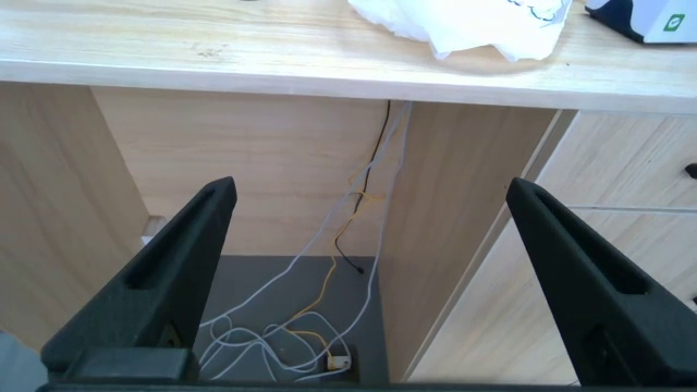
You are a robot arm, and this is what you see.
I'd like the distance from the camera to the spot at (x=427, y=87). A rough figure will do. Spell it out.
Thirty centimetres

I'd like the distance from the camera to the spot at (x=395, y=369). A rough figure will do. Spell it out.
Ninety-nine centimetres

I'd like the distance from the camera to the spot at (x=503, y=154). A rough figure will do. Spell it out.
Forty-six centimetres

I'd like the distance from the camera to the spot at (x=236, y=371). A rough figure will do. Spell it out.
One hundred five centimetres

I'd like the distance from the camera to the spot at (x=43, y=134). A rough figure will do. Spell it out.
Seventy centimetres

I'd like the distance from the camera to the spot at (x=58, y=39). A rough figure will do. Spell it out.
Thirty centimetres

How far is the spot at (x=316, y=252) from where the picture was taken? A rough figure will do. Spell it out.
One hundred twenty-eight centimetres

